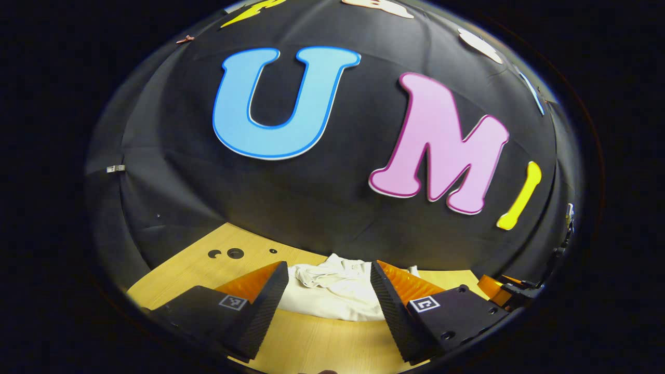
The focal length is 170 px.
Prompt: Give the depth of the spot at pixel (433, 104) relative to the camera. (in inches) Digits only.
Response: 9.7

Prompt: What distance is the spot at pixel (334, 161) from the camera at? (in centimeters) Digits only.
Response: 32.6

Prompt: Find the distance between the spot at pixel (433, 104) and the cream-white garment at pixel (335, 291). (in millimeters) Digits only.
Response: 553

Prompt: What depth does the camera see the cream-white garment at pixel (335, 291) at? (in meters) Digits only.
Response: 0.374

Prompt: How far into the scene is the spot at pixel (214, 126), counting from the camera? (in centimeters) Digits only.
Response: 30.4

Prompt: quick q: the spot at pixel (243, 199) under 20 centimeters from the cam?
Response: No

